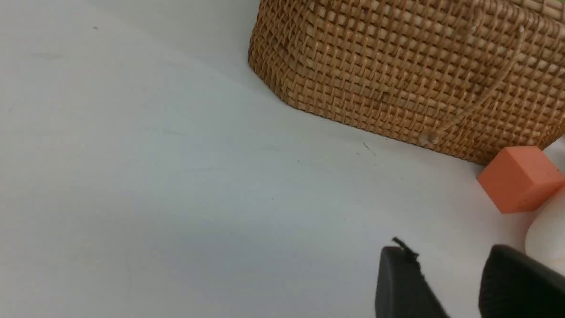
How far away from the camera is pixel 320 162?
289 mm

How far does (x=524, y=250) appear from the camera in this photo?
292 millimetres

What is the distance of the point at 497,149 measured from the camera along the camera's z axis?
1.053 feet

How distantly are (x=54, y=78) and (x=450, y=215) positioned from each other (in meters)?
0.270

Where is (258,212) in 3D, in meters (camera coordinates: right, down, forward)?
(-0.014, 0.030, 0.242)

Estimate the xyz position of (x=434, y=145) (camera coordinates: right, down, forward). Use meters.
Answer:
(0.115, -0.010, 0.326)

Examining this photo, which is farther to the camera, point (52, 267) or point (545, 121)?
point (545, 121)

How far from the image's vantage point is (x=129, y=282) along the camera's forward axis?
190 millimetres

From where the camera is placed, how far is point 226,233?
0.225m

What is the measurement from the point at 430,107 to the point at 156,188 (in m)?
0.192

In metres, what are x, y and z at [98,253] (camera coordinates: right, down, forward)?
(-0.084, 0.043, 0.195)

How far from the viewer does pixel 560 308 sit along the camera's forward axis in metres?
0.087

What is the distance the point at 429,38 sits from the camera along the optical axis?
0.263 m

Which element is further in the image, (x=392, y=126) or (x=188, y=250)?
(x=392, y=126)

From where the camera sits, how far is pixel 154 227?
0.213 meters

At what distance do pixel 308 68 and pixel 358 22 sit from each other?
0.045 m

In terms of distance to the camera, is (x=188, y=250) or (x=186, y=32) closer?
(x=188, y=250)

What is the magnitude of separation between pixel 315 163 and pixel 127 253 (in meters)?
0.135

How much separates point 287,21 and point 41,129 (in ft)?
0.523

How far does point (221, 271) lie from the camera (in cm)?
20.8

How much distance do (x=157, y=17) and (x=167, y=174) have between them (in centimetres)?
16.6
